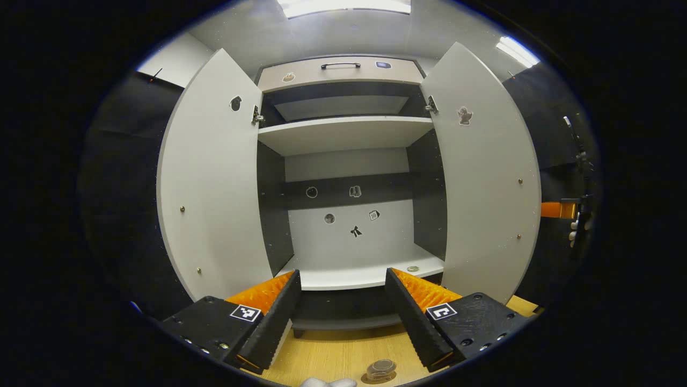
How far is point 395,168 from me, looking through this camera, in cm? 63.2 centimeters
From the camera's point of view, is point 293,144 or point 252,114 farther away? point 293,144
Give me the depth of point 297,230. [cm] 61.3 centimeters
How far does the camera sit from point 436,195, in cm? 45.6 centimeters
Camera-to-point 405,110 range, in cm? 54.8 centimeters
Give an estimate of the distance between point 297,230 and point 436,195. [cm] 49.1 centimeters
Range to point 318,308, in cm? 48.4 centimeters
